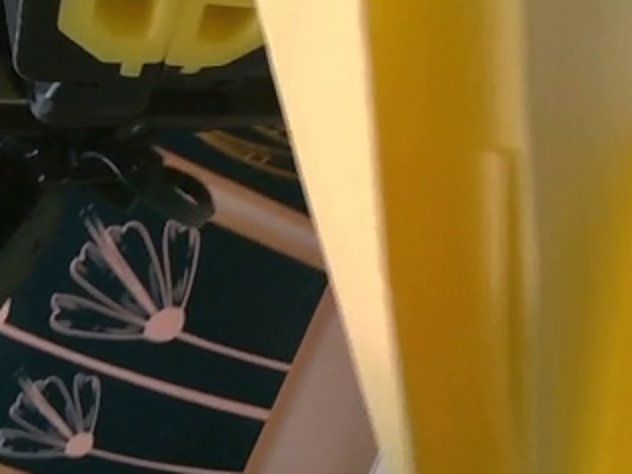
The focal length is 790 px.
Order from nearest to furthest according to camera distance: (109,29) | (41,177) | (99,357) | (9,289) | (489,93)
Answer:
(489,93)
(109,29)
(41,177)
(9,289)
(99,357)

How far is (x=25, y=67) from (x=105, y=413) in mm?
693

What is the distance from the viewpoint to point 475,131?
0.081 m

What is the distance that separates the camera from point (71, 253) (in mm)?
775

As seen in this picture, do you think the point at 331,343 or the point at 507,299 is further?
the point at 331,343

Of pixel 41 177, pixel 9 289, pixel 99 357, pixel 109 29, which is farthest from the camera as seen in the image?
pixel 99 357

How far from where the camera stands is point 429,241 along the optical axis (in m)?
0.083

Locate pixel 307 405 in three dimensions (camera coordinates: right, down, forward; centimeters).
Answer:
(-0.9, 17.5, 81.2)

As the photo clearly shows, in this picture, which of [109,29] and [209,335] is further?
[209,335]

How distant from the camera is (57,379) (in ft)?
2.547

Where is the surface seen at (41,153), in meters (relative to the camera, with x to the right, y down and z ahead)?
(-0.080, -0.024, 0.243)

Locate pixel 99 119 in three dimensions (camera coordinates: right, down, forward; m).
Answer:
(-0.044, -0.024, 0.170)

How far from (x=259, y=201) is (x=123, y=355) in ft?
0.666

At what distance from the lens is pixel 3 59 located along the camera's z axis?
0.174m

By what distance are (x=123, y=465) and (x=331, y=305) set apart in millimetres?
265

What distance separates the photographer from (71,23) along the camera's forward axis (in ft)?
0.458

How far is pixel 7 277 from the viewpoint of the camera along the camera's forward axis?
27.9cm

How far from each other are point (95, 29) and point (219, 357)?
26.96 inches

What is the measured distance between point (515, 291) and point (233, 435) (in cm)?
76.3

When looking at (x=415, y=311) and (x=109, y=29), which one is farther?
(x=109, y=29)

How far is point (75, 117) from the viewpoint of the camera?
0.541 ft

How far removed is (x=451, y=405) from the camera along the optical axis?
0.273 ft
